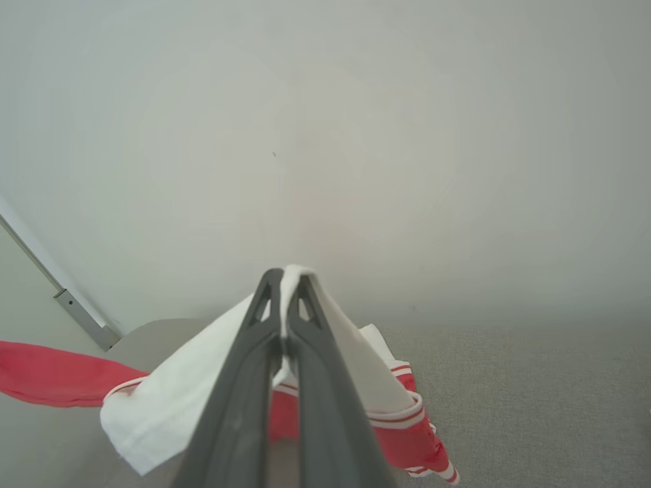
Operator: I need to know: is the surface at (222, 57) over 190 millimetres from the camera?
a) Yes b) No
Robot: a) Yes
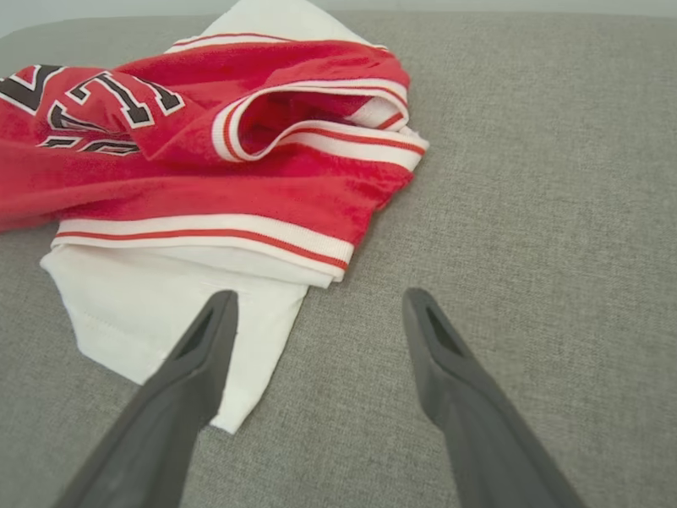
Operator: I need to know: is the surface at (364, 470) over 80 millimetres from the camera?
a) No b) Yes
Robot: b) Yes
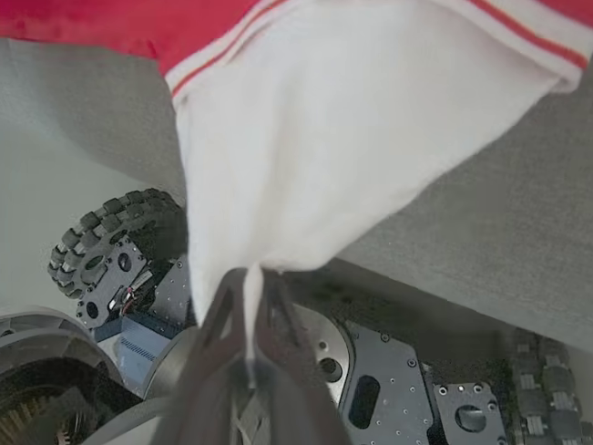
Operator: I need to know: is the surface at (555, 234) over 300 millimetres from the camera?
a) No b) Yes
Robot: a) No
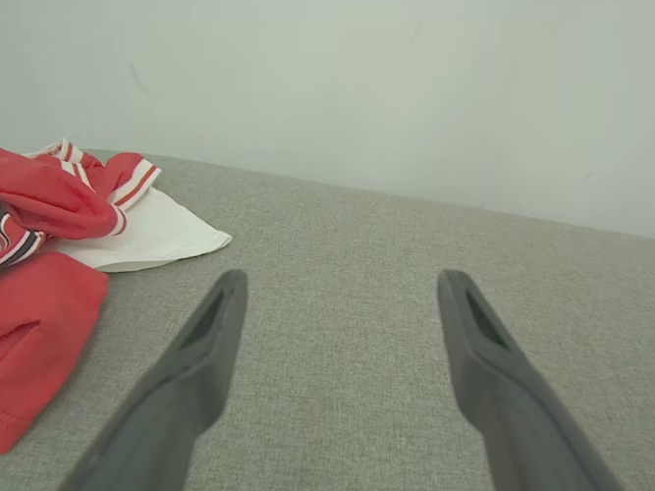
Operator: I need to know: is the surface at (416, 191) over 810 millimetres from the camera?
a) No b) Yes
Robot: a) No
